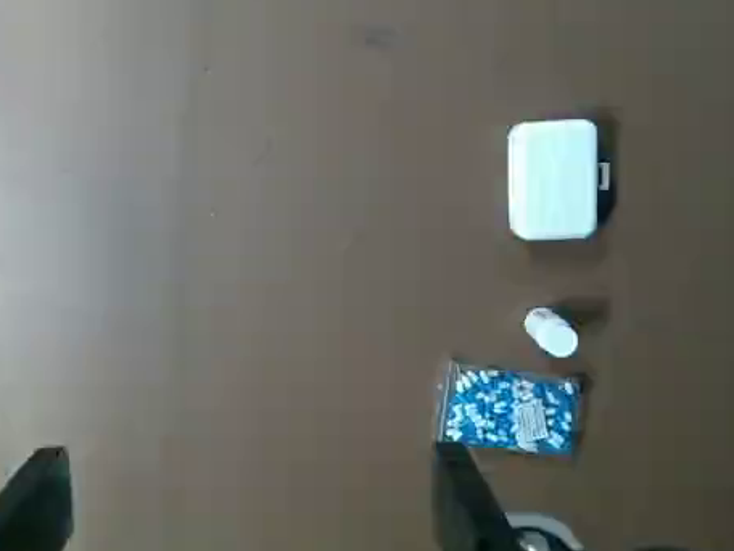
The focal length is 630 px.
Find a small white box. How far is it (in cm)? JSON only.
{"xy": [554, 155], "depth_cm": 55.9}
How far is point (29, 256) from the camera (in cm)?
63.3
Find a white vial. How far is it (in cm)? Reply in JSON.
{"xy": [554, 334], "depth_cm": 56.8}
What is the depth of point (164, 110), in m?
0.603
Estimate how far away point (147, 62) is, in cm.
59.7
